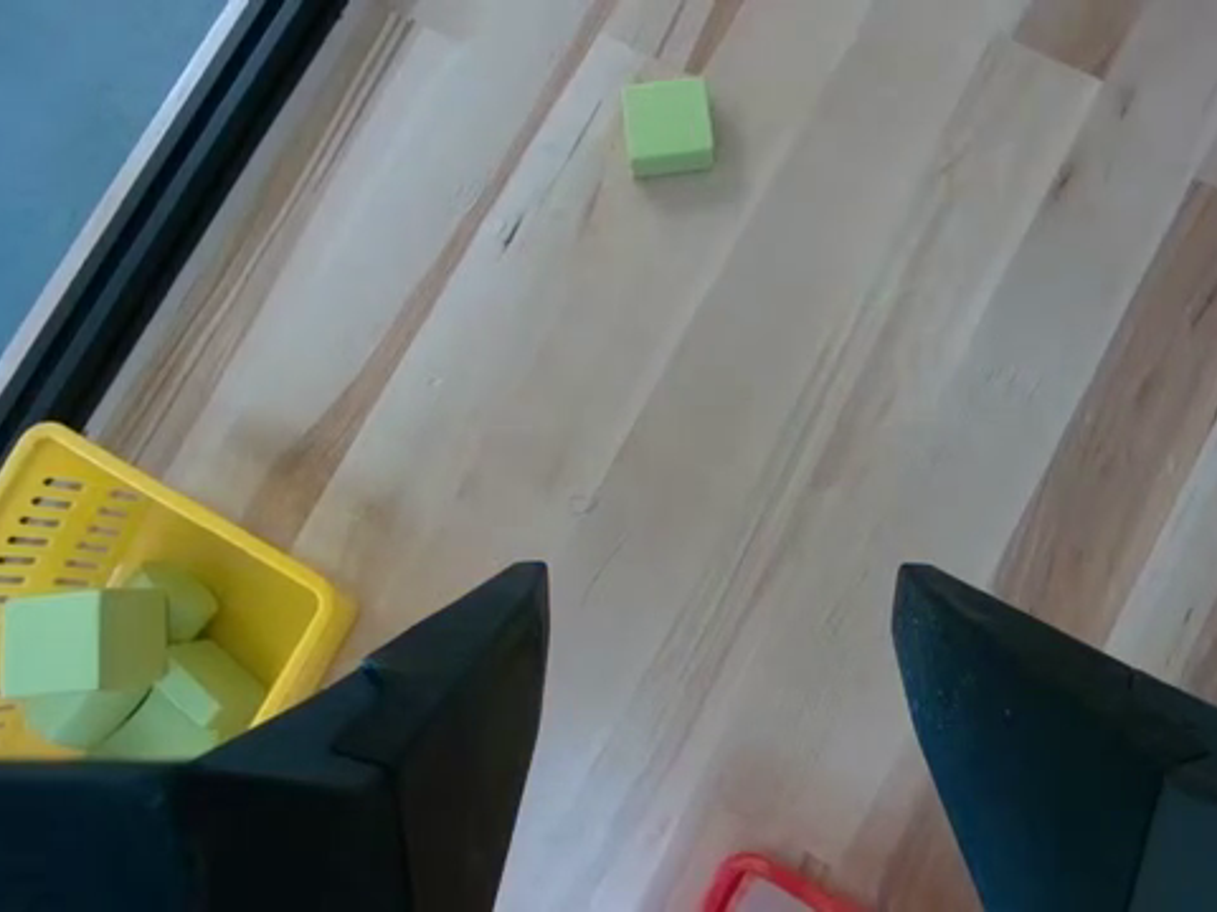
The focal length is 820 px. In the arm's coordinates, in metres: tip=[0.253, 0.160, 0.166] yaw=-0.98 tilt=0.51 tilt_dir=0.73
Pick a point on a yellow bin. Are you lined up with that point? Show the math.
Yellow bin: pixel (100, 637)
Going straight down, the gripper lands at: (730, 598)
Gap right in the image ≈ -0.183 m
Gap up in the image ≈ -0.011 m
Image right, in the arm's axes = (cos(yaw), sin(yaw)) = (cos(-0.98), sin(-0.98)) = (0.557, -0.830)
Image up, in the arm's axes = (-sin(yaw), cos(yaw)) = (0.830, 0.557)
Move = gap right × image right + gap up × image up = -0.183 × (0.557, -0.830) + (-0.011) × (0.830, 0.557) = (-0.111, 0.146) m
Goal = tip + move = (0.253, 0.160) + (-0.111, 0.146) = (0.142, 0.306) m
Distance to move = √((-0.111)² + 0.146²) = 0.183 m
Lined up (within 0.02 m)? 0.183 ≥ 0.02, so no
